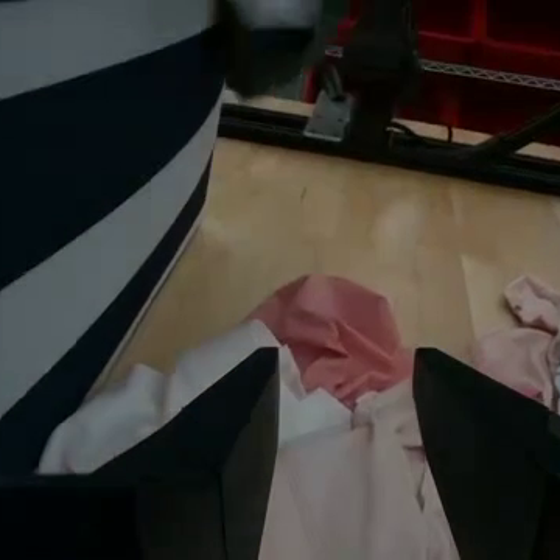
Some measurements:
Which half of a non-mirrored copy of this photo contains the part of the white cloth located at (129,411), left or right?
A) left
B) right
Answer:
A
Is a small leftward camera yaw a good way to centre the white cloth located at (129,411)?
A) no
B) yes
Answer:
B
